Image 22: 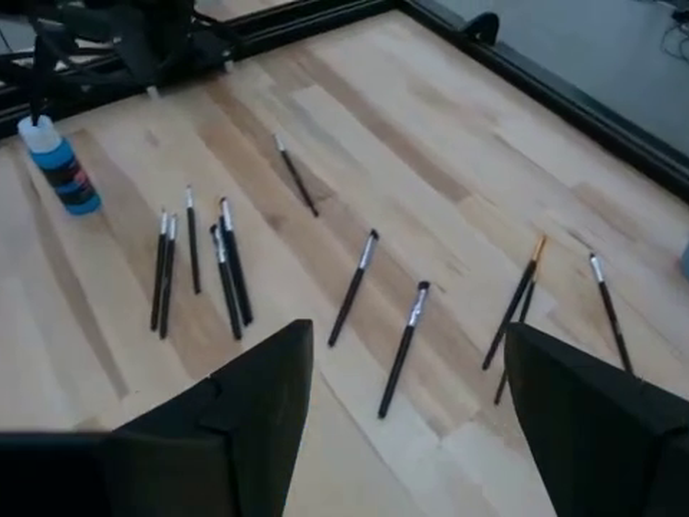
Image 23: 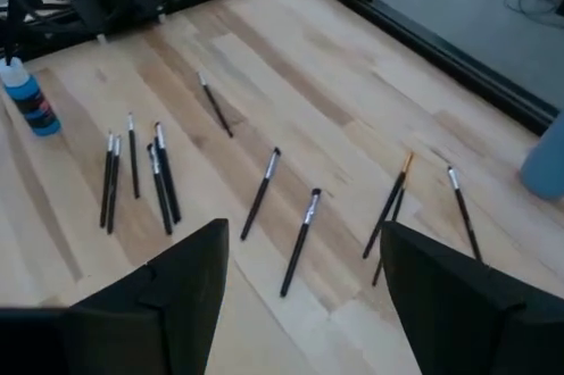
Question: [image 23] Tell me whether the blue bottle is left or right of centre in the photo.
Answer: Left.

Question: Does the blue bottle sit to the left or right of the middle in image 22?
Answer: Left.

